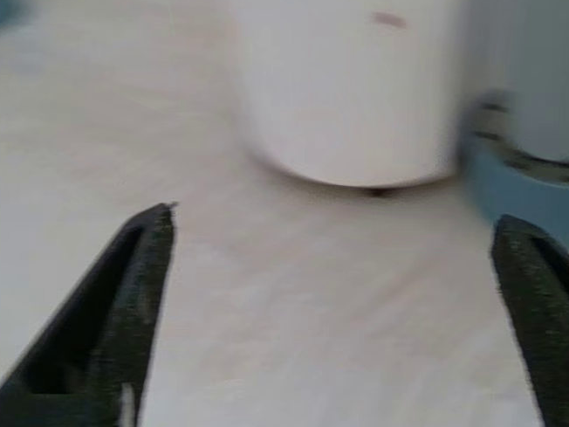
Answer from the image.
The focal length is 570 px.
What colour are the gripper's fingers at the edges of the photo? Black
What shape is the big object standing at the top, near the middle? Rounded, like a cylinder
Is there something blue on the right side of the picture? Yes, there is a blue object on the right side.
Determine whether point (x=354, y=311) or point (x=79, y=2) is closer to the camera. Point (x=354, y=311)
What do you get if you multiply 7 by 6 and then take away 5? You get 37, since 7 times 6 is 42 and 42 minus 5 is 37.
